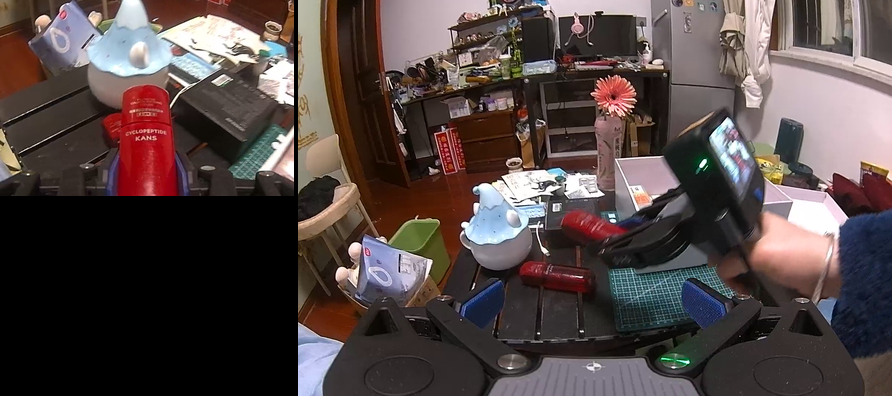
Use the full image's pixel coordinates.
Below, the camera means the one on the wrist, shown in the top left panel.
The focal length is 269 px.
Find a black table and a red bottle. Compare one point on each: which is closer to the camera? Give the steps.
Black table: at (55, 119), depth ≈ 33.9 cm
Red bottle: at (147, 155), depth ≈ 12.3 cm
Comparison: 12.3 < 33.9
Closer: red bottle
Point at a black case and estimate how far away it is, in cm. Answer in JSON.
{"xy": [228, 108], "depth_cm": 31.0}
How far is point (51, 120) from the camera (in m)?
0.34
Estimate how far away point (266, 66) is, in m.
0.44
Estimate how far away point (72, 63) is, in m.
0.84
